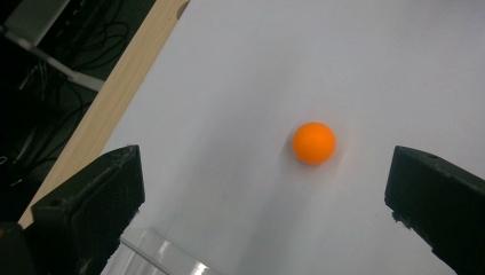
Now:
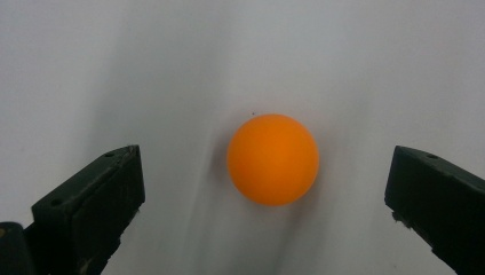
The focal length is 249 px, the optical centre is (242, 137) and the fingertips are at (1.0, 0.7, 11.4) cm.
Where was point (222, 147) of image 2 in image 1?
[289, 140]
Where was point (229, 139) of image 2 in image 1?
[293, 137]
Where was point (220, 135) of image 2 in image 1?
[288, 134]
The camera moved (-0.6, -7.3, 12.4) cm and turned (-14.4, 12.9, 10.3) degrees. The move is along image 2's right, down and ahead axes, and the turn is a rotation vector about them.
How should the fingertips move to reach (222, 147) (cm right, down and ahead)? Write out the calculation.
In image 1: (289, 140)
Lens distortion: small
Without the rotation = (289, 140) rotated by (14.4, -12.9, -10.3) degrees = (227, 73)
Disparity in y = 73 - 147 = -74 px
Pixels from centre = 73 - 137 = -64 px
Depth = (focal length * move down - pixels from centre * move ahead) / disparity = (249 * (-7.3) - (-64) * 12.4) / (-74) = (-1817.7 - (-793.6)) / (-74) = -1024.1 / (-74) = 13.8 cm
Right of the camera = (x - centre x) * depth / focal length = (222 - 242) * 13.8 / 249 = -1.1 cm
Down from the camera = (y - centre y) * depth / focal length = (147 - 137) * 13.8 / 249 = 0.6 cm
From the fingertips = (right, down, depth) - fingertips = (-1.1, 0.6, 13.8) - (1.0, 0.7, 11.4) = (-2.1, -0.1, 2.4) cm
Between the fingers? no
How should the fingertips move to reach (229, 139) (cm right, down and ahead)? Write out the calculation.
In image 1: (293, 137)
Lens distortion: small
Without the rotation = (293, 137) rotated by (14.4, -12.9, -10.3) degrees = (230, 69)
Disparity in y = 69 - 139 = -70 px
Pixels from centre = 69 - 137 = -68 px
Depth = (focal length * move down - pixels from centre * move ahead) / disparity = (249 * (-7.3) - (-68) * 12.4) / (-70) = (-1817.7 - (-843.2)) / (-70) = -974.5 / (-70) = 13.9 cm
Right of the camera = (x - centre x) * depth / focal length = (229 - 242) * 13.9 / 249 = -0.7 cm
Down from the camera = (y - centre y) * depth / focal length = (139 - 137) * 13.9 / 249 = 0.1 cm
From the fingertips = (right, down, depth) - fingertips = (-0.7, 0.1, 13.9) - (1.0, 0.7, 11.4) = (-1.7, -0.6, 2.5) cm
Between the fingers? no
